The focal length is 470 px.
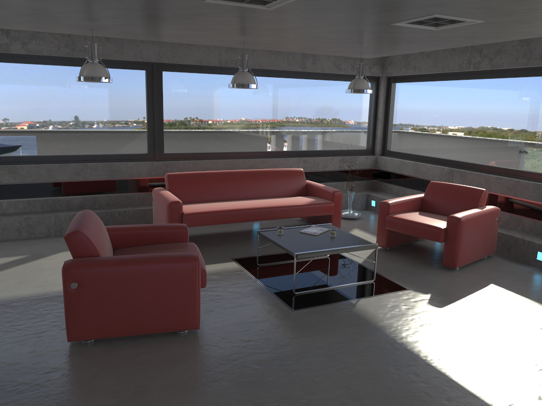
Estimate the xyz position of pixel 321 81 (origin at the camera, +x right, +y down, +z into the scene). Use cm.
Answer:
(91, -218, 843)

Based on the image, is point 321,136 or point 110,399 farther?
point 321,136

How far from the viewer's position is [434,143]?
7979 mm

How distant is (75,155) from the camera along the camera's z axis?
6.87 metres

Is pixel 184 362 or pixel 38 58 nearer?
pixel 184 362

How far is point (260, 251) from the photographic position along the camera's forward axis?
20.1 ft

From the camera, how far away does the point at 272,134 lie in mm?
8216

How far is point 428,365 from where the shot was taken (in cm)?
352

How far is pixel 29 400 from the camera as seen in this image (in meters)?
2.98

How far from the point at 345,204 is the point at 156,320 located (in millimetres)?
5451

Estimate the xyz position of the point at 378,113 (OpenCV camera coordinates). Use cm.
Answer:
(205, -170, 897)

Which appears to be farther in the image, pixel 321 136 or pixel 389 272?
pixel 321 136

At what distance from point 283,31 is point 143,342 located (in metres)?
3.36

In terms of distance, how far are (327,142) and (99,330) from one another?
6.00 metres

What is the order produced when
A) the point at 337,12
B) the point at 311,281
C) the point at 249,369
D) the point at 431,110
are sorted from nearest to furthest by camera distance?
the point at 249,369 → the point at 337,12 → the point at 311,281 → the point at 431,110

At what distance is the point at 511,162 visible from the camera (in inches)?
263

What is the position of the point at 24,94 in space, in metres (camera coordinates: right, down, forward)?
(-3.42, -1.50, 6.49)

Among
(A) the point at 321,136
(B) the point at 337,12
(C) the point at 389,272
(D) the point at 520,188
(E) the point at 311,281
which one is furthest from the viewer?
(A) the point at 321,136

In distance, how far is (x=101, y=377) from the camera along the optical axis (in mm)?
3242

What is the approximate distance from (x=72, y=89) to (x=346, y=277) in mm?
4677

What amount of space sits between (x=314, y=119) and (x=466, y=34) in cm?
392

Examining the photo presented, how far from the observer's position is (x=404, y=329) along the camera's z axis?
4069mm

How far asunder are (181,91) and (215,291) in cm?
382
